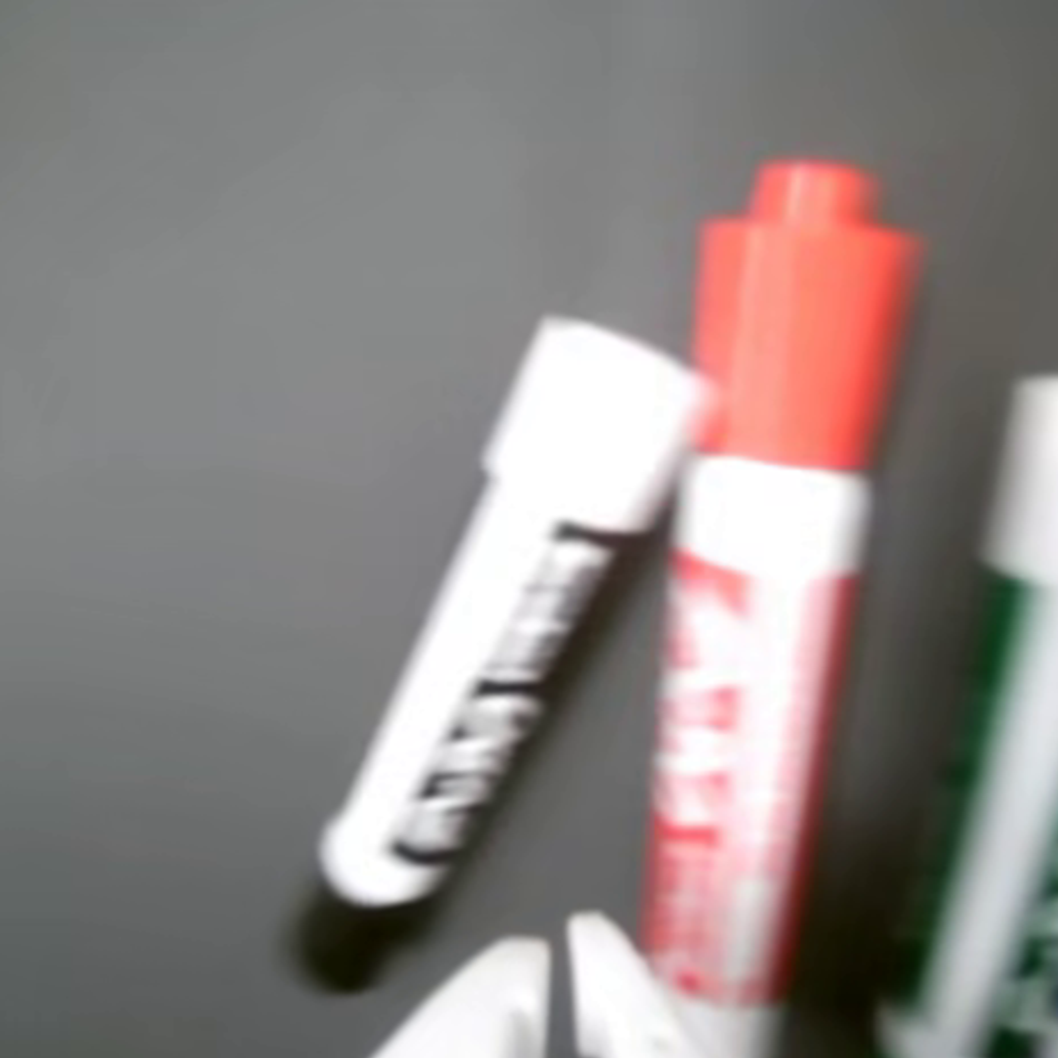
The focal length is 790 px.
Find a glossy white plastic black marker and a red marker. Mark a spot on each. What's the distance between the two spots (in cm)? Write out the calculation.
Glossy white plastic black marker: pixel (587, 445), depth ~ 9.9 cm
Red marker: pixel (806, 279), depth ~ 8.5 cm
Offset across the image ~ 2.7 cm
Depth offset = 9.9 - 8.5 = 1.4 cm
Distance = sqrt(offset across the image**2 + depth offset**2) = sqrt(2.7**2 + 1.4**2) = 3.0 cm
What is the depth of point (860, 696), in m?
0.112
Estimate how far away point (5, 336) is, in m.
0.147
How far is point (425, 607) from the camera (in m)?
0.134
